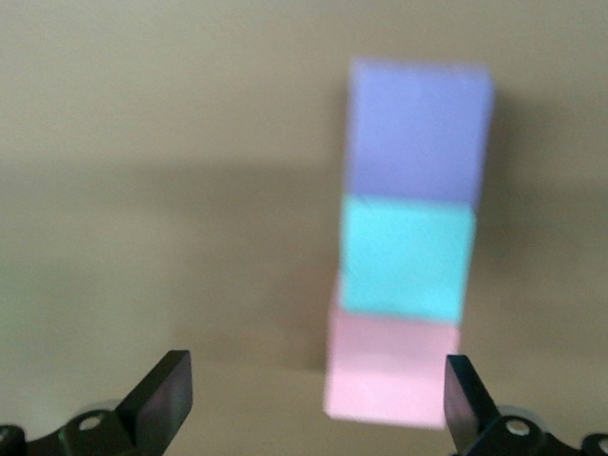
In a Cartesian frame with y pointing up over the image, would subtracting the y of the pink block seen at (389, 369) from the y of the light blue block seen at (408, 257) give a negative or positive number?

Positive

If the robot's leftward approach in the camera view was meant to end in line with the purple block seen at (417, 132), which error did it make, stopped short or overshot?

Overshot

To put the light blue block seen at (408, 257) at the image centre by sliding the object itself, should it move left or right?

Left

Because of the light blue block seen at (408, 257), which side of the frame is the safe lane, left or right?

Left

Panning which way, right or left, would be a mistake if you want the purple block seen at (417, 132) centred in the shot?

Left

